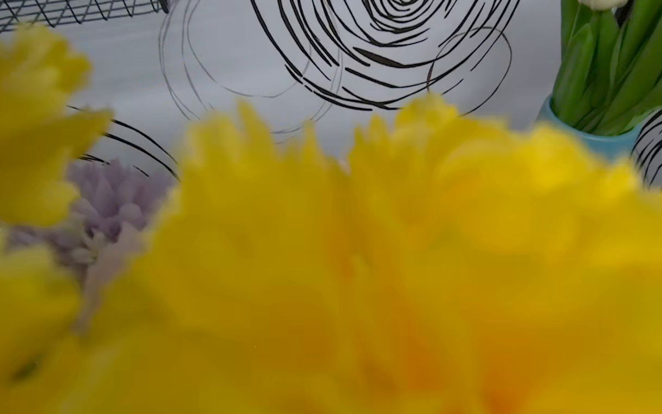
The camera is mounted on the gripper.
What is the Euclidean distance between the point at (387, 51) and the point at (566, 25) in inches?
Answer: about 9.3 inches
Which is closer to where the photo was taken from, the point at (387, 51) or the point at (566, 25)?
Answer: the point at (566, 25)
Along the viewing direction, how far away is the point at (556, 92) in inches?
Answer: about 10.8 inches
What's the range from the camera to the point at (198, 6) in inches?
Answer: about 16.0 inches
